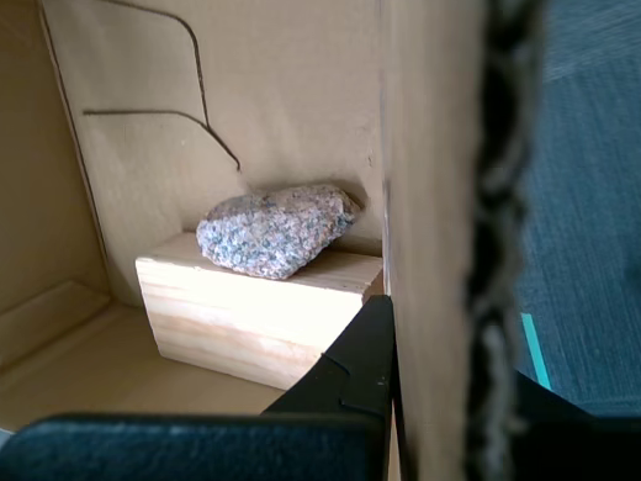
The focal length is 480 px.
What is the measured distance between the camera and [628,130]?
0.171 meters

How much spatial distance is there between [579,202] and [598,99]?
4.1cm

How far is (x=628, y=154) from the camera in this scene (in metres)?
0.173

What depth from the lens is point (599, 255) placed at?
183 mm

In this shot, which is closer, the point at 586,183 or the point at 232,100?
the point at 586,183

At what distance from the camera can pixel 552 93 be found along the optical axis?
0.181 metres

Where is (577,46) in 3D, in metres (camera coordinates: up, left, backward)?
(0.075, -0.099, -0.174)

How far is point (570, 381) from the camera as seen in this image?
19.8cm

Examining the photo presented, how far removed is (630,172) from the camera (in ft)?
0.569

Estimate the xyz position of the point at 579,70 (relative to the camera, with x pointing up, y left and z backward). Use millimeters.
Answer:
(66, -101, -175)

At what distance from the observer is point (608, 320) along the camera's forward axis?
187 mm

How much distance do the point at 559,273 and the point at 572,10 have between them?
10.4 centimetres

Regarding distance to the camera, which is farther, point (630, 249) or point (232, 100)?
point (232, 100)

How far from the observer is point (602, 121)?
0.175 metres

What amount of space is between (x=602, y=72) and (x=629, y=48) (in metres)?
0.012

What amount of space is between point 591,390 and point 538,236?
2.77 inches

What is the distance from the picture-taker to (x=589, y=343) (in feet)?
0.629

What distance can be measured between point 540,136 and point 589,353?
0.093 metres

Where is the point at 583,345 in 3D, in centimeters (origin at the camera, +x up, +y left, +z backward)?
(-4.4, -11.1, -19.3)

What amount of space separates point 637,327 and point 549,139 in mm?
84
